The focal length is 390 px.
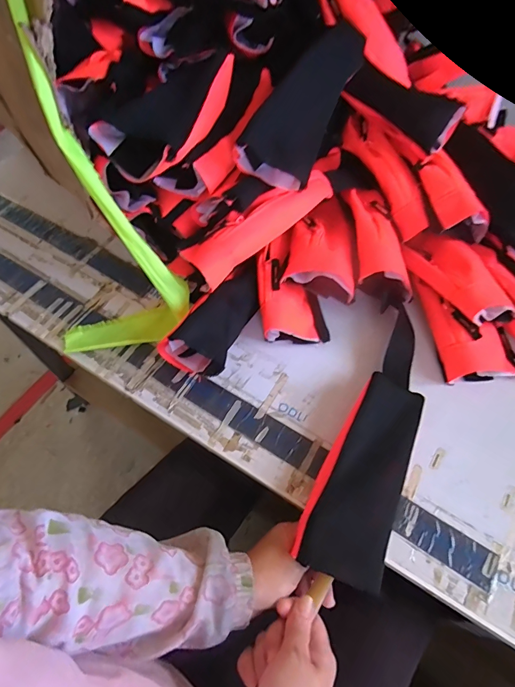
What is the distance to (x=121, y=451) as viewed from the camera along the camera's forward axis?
1.193 meters

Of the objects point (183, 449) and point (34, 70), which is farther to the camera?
point (183, 449)

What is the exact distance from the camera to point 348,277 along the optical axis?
50.4 cm

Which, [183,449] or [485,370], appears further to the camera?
[183,449]

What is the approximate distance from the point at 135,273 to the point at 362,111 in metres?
0.409

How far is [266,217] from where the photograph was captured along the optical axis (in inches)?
19.52

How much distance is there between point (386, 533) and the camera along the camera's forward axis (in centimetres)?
39.4

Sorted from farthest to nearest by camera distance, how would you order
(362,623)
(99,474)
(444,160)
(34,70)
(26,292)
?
1. (99,474)
2. (26,292)
3. (444,160)
4. (362,623)
5. (34,70)

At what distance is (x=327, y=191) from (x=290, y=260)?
0.369ft

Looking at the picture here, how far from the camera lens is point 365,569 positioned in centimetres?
36.8

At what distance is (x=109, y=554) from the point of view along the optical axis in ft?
1.081

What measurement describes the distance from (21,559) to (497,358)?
53.4 cm

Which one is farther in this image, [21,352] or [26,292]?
[21,352]

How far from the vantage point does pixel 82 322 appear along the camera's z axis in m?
0.563

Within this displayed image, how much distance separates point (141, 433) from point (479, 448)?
0.975 m

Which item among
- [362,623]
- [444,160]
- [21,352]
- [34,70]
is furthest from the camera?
[21,352]

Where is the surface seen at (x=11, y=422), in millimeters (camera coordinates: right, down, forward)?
(-805, 260, 1283)

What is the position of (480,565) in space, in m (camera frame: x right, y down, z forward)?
(0.231, 0.230, 0.406)

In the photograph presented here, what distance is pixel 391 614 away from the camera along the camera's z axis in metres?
0.463

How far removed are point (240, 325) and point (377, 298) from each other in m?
0.200

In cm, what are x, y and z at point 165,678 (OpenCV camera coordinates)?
(-8.3, 30.1, 35.1)

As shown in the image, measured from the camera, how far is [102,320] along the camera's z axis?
1.847ft

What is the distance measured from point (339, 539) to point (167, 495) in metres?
0.216
